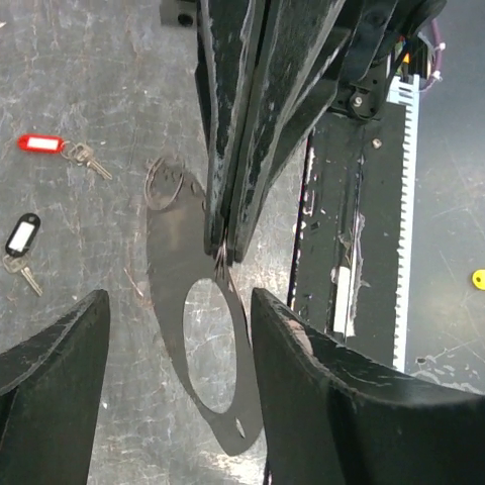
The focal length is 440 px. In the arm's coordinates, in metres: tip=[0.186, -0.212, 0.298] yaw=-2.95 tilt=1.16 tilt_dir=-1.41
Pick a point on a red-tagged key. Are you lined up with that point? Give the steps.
Red-tagged key: at (41, 143)
Going straight down, the gripper lands at: (159, 342)
Error right in the image: about -0.126 m
Error up in the image: about 0.204 m
Image right, in the arm's axes = (cos(yaw), sin(yaw)) = (cos(-2.95), sin(-2.95)) = (-0.982, -0.190)
Image up, in the arm's axes = (-sin(yaw), cos(yaw)) = (0.190, -0.982)
Move = error right * image right + error up * image up = -0.126 * (-0.982, -0.190) + 0.204 * (0.190, -0.982) = (0.162, -0.176) m
Target = tip + move = (0.186, -0.212) + (0.162, -0.176) = (0.348, -0.388) m
Length of the move = sqrt(0.162^2 + (-0.176)^2) = 0.239 m
Lined up (within 0.02 m)? 0.239 >= 0.02, so no
